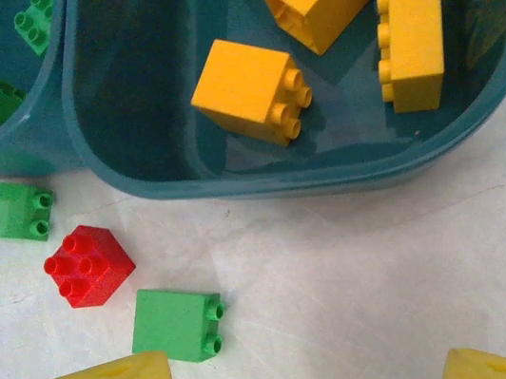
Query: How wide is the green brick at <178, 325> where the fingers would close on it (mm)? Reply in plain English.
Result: The estimated width of the green brick at <178, 325> is 41 mm.
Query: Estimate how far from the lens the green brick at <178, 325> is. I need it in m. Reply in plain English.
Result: From the viewpoint of this photo, the green brick at <178, 325> is 0.176 m away.
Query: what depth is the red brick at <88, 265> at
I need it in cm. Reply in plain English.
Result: Seen from the camera, the red brick at <88, 265> lies at a depth of 19.0 cm.
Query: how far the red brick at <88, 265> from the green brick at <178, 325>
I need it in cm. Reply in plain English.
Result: The green brick at <178, 325> lies at a distance from the red brick at <88, 265> of about 5.9 cm.
